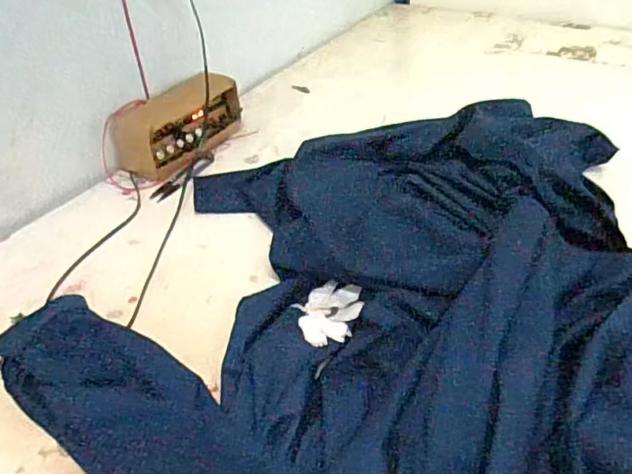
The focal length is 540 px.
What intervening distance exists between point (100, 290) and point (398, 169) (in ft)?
1.146

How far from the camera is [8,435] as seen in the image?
438 millimetres

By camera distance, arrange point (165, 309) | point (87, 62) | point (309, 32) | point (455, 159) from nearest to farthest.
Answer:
point (165, 309)
point (455, 159)
point (87, 62)
point (309, 32)

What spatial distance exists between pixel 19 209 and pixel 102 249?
132 millimetres

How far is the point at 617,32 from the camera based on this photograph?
103.1 centimetres

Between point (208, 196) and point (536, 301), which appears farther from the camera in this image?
point (208, 196)

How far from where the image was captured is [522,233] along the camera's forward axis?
0.516m

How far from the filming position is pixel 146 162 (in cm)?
74.1

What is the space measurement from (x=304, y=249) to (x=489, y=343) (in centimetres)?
21.3

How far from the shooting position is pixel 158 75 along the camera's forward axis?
2.448 ft

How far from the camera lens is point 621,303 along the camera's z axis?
1.431 ft

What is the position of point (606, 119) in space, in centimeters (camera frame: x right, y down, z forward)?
(43.1, -17.5, 80.3)

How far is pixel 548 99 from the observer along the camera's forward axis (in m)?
0.843

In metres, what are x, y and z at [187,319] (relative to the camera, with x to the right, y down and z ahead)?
(-0.126, 0.080, 0.528)

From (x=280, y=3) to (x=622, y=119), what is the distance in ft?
1.920

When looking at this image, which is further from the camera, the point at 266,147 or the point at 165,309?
the point at 266,147

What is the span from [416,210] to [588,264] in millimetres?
172

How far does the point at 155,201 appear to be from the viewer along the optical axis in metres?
0.676

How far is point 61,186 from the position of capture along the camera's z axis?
0.688 m

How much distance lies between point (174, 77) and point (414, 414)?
581 millimetres

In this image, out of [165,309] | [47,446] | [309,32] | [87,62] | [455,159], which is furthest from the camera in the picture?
[309,32]

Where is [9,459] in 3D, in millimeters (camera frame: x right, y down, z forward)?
(-239, 173, 422)
